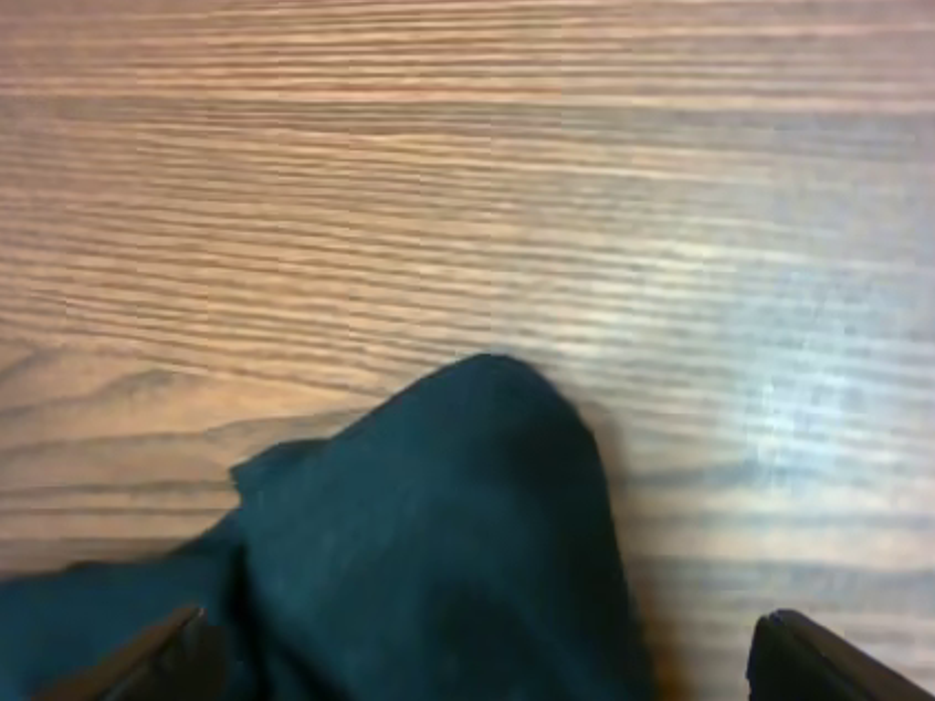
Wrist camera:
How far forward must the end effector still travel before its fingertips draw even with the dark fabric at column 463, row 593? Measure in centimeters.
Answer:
6.5
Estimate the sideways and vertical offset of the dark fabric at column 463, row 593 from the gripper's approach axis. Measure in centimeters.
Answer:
0.5 left, then 4.7 down
